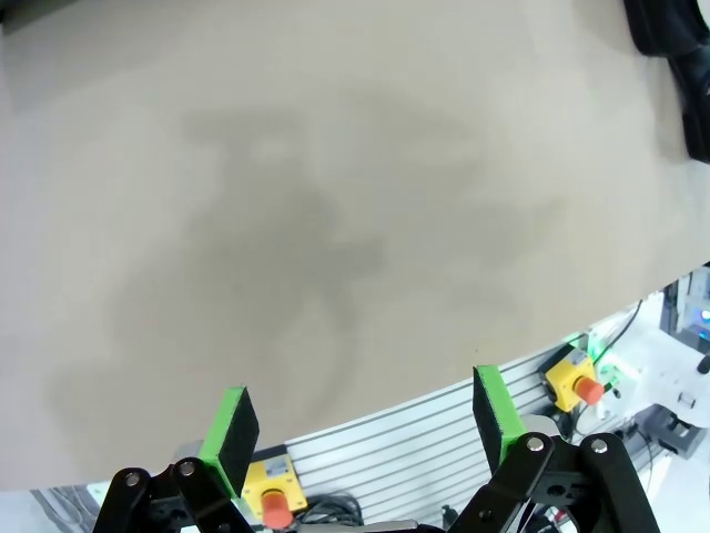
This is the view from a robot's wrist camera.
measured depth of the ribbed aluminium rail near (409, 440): 56 cm
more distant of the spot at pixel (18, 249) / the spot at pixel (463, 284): the spot at pixel (463, 284)
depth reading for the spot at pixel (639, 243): 41 cm
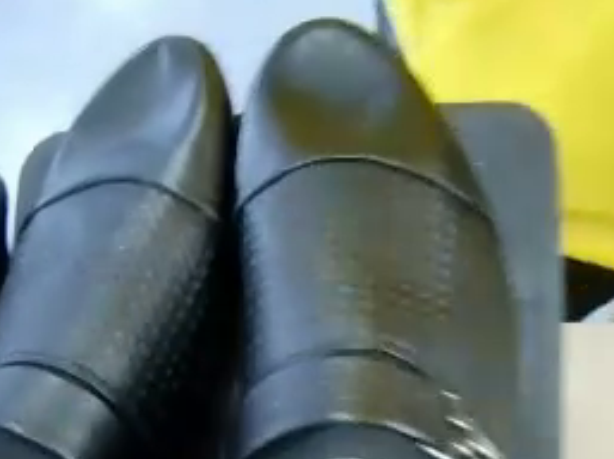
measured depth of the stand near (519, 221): 30 cm
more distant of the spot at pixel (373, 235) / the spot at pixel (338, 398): the spot at pixel (373, 235)
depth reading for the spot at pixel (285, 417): 21 cm
